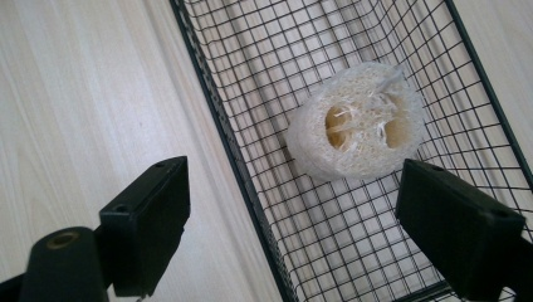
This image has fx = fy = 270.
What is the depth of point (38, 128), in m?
0.226
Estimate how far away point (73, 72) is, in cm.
22.9
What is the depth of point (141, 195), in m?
0.070
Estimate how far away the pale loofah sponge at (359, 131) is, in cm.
14.5
